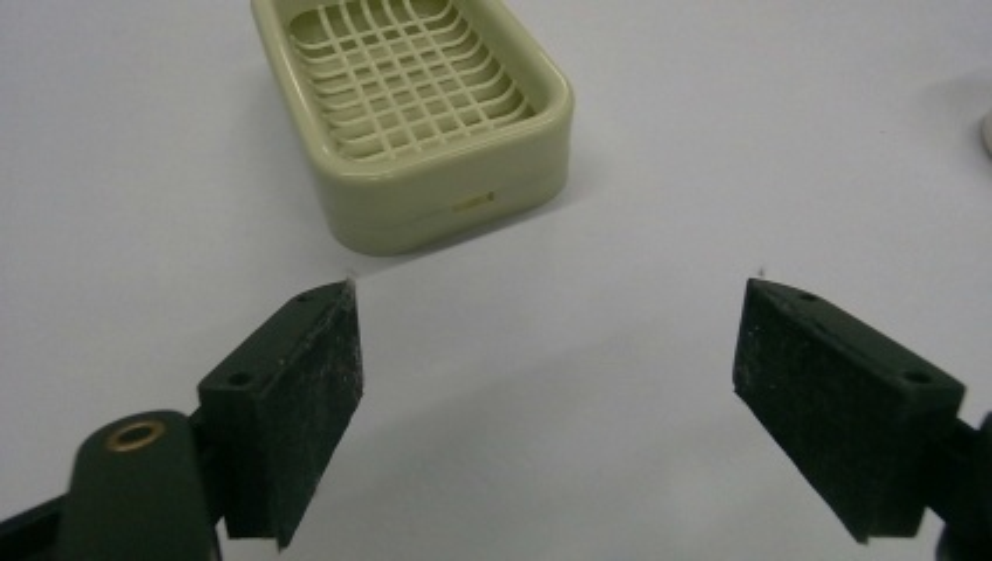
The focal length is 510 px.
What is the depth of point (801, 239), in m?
0.17
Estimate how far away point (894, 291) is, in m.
0.16
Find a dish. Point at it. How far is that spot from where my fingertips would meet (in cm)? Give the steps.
Where the fingertips would meet: pixel (539, 314), depth ≈ 11.4 cm
Dish: pixel (469, 185), depth ≈ 15.4 cm
Forward = object depth − fingertip depth = 15.4 − 11.4 = 4.0 cm
Right of the fingertips ≈ -1.8 cm
Down from the fingertips ≈ -3.6 cm
Distance = √(forward² + right² + down²) = √(4.0² + (-1.8)² + (-3.6)²) = 5.7 cm
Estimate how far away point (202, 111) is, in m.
0.20
